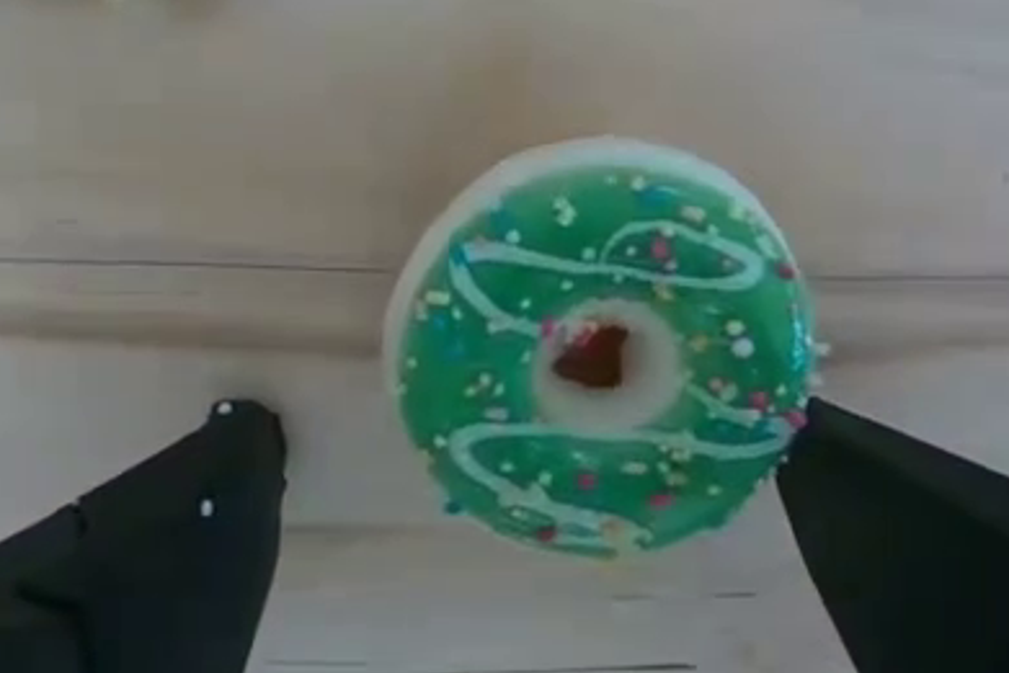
would the tiny green donut at (x=607, y=241) be more than 3 cm across Yes
Where along the depth axis is the tiny green donut at (x=607, y=241), counting from the camera? Round it. 9 cm
